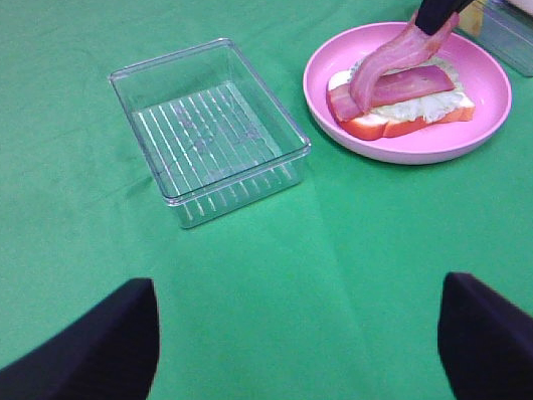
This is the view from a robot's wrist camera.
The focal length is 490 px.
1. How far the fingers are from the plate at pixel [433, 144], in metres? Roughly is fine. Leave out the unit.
0.40
